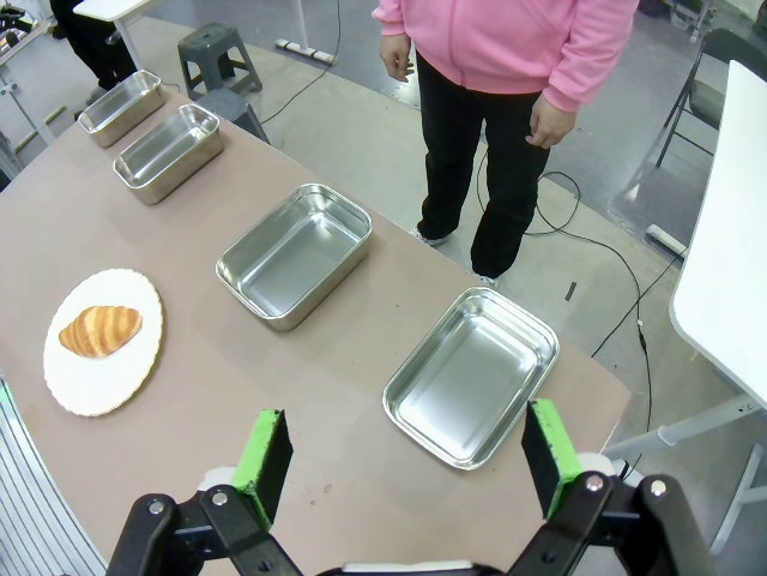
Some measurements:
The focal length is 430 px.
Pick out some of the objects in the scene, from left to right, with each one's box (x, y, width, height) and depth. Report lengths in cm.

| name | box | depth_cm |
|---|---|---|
| white plate | [43, 269, 120, 147] | 48.1 |
| croissant | [59, 306, 82, 52] | 48.4 |
| shallow metal tray | [78, 70, 86, 78] | 75.7 |
| shallow metal tray | [114, 104, 109, 100] | 67.3 |
| gray plastic stool | [177, 23, 85, 78] | 173.9 |
| gray plastic stool | [198, 89, 73, 56] | 144.0 |
| shallow metal tray | [216, 184, 156, 146] | 56.6 |
| white table | [276, 0, 61, 66] | 228.7 |
| shallow metal tray | [384, 288, 174, 182] | 48.4 |
| white table | [605, 61, 162, 492] | 52.7 |

